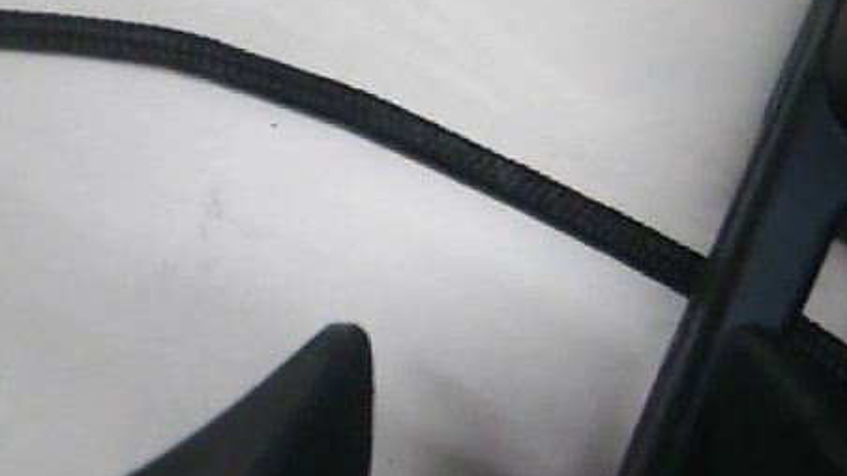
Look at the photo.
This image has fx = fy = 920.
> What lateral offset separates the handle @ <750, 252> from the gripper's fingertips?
right: 0.032 meters
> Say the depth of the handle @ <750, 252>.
0.135 meters
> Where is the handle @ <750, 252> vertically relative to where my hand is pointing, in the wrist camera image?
up: 0.016 meters
